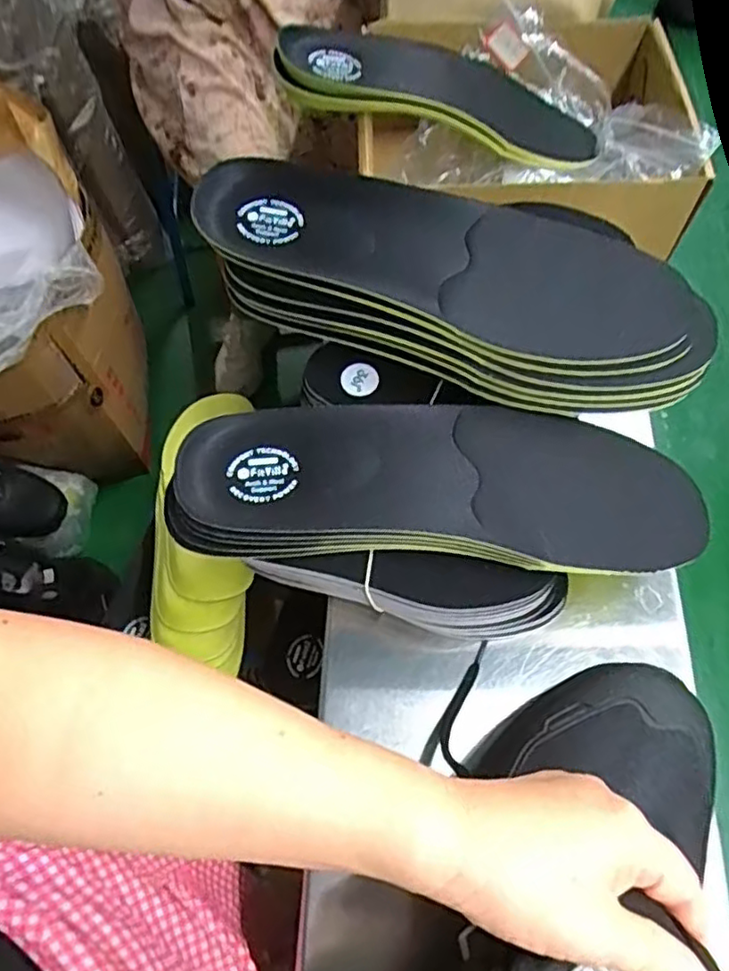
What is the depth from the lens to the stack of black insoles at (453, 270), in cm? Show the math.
Edge pixels: (194, 226), (713, 357)
Actual size parallel to the image plane ~ 33.9 cm
Size in the image = sqrt((713 - 194)**2 + (357 - 226)**2) = 535 px
Focal length ~ 650 px
Distance from the camera = focal length * actual size / size in the image = 650 * 33.9 / 535 = 41.2 cm
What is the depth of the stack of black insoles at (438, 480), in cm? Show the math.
Edge pixels: (173, 473), (703, 497)
Actual size parallel to the image plane ~ 31.6 cm
Size in the image = sqrt((703 - 173)**2 + (497 - 473)**2) = 531 px
Distance from the camera = focal length * actual size / size in the image = 650 * 31.6 / 531 = 38.7 cm
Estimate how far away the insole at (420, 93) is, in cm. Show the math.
Edge pixels: (273, 53), (597, 138)
Actual size parallel to the image plane ~ 26.6 cm
Size in the image = sqrt((597 - 273)**2 + (138 - 53)**2) = 335 px
Distance from the camera = focal length * actual size / size in the image = 650 * 26.6 / 335 = 51.6 cm
